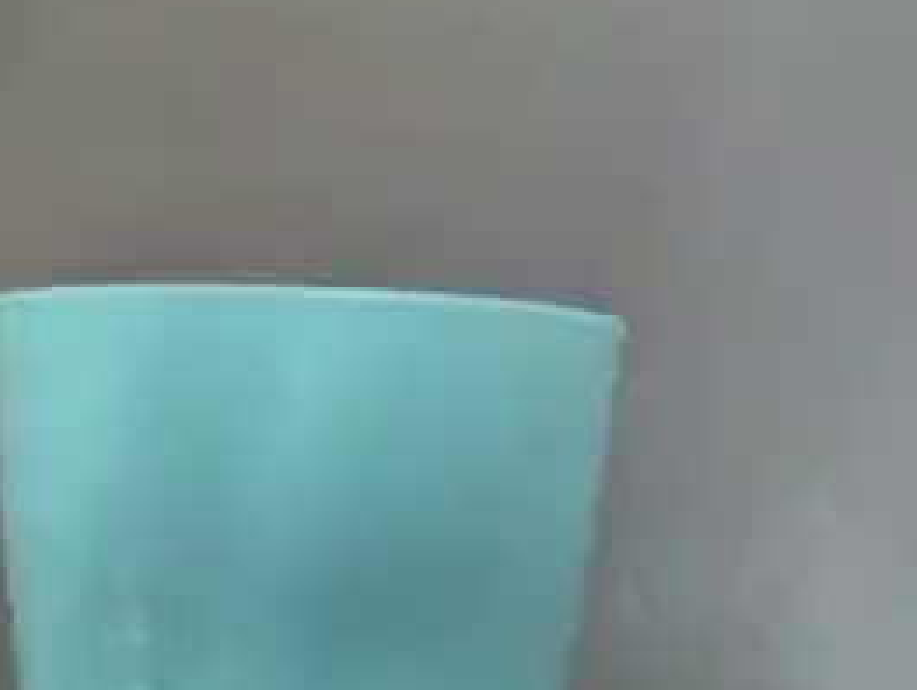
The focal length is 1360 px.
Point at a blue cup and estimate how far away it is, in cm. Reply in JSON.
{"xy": [299, 513], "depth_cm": 13.2}
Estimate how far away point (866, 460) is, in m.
0.193
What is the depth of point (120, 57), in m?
0.212
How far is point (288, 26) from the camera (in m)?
0.210
